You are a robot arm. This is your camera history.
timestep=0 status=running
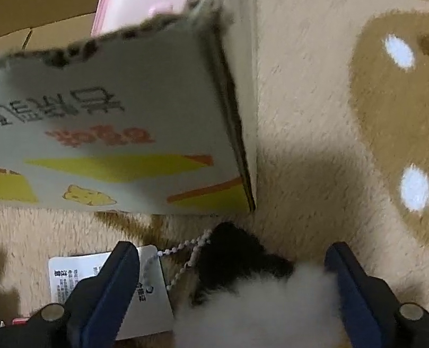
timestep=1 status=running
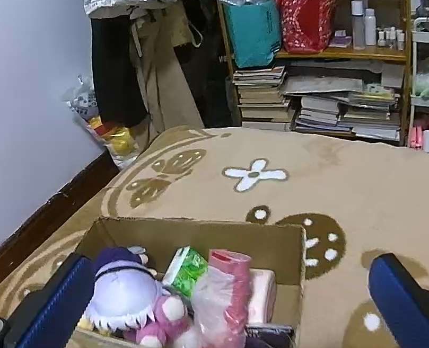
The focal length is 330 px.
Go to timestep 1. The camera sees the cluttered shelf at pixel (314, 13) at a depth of 38.8 inches.
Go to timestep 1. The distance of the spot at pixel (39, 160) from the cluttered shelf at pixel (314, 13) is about 46.6 inches.
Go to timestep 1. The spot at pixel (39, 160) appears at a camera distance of 47.2 inches.
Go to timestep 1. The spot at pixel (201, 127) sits 52.1 inches from the camera.
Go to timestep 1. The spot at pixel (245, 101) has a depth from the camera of 49.5 inches.
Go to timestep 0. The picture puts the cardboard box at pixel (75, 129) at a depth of 2.5 inches.
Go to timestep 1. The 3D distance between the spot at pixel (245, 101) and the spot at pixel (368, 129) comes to 19.4 inches.
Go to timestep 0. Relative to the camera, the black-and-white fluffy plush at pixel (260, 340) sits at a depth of 3.5 inches.
